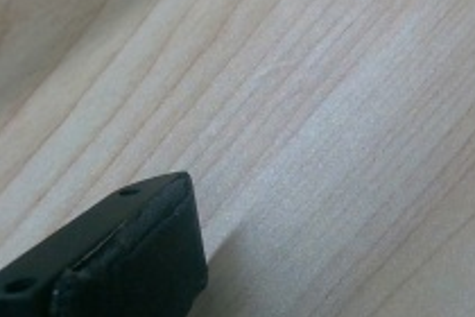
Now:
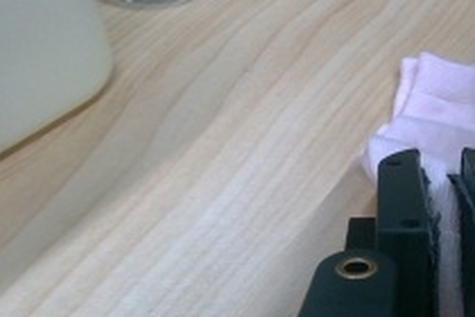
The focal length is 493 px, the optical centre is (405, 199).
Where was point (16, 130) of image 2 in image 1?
out of view
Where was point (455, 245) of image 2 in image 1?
moved
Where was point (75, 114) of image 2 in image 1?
out of view
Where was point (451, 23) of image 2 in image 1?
out of view
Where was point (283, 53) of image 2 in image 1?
out of view
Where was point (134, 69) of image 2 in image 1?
out of view
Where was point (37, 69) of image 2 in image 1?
out of view
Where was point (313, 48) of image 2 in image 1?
out of view
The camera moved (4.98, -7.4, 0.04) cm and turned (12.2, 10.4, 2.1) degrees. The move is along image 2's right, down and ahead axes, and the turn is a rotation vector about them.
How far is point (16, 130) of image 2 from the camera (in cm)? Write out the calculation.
Match in image 1: out of view, so can't triangulate
Depth ≈ 16.1 cm
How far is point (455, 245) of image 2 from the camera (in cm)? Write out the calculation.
Match in image 1: it moved, so can't triangulate
Depth ≈ 9.9 cm
